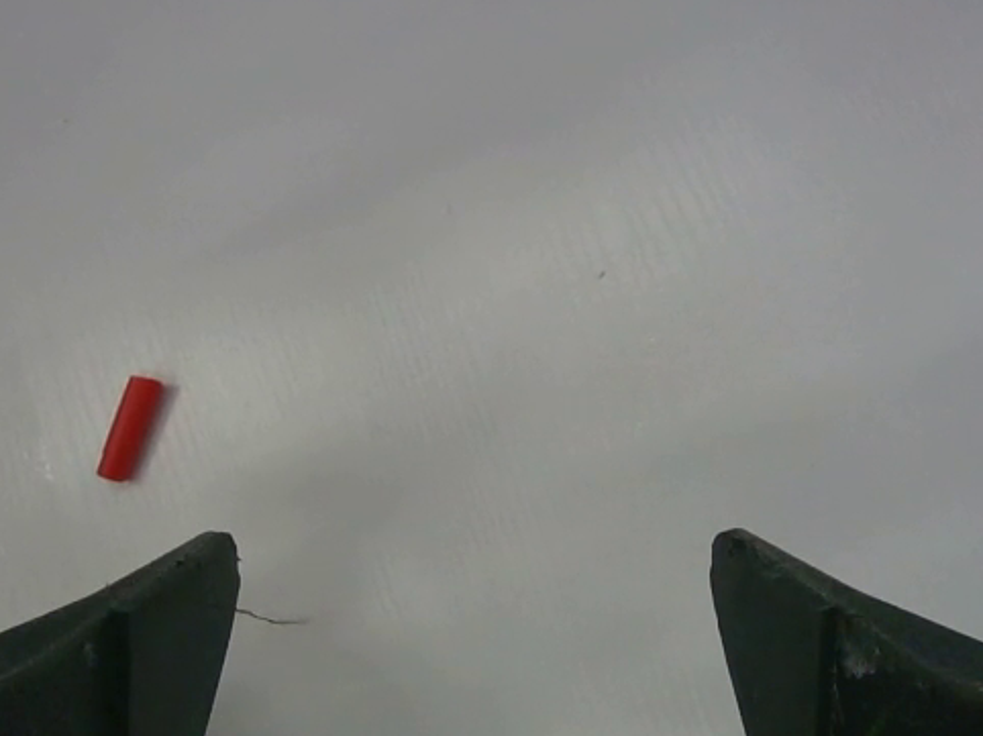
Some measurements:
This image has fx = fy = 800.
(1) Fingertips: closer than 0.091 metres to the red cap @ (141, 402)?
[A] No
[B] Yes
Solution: A
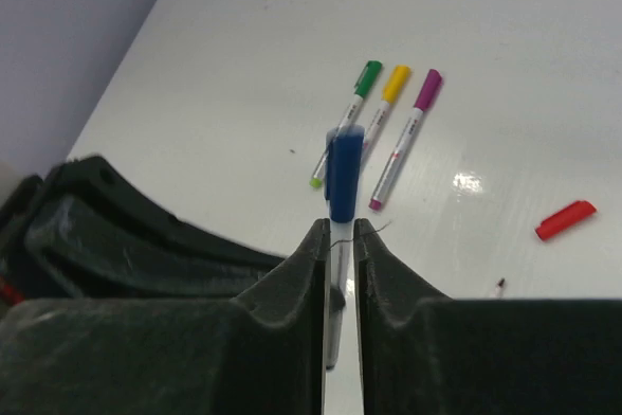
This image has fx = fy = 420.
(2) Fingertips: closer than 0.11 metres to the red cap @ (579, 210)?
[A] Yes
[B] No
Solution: B
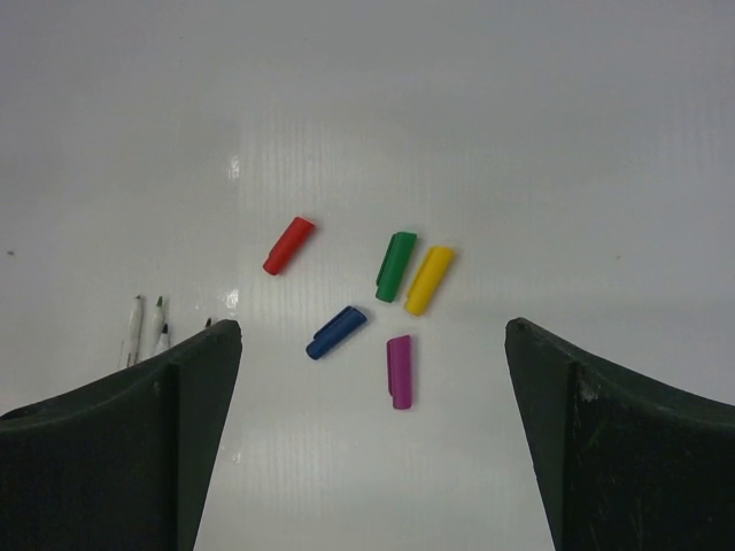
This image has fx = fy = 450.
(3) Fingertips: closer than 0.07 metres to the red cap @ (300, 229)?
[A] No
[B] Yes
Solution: A
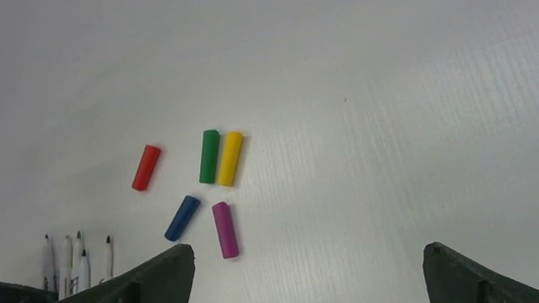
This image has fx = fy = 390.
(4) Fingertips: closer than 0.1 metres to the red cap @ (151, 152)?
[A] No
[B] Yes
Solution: A
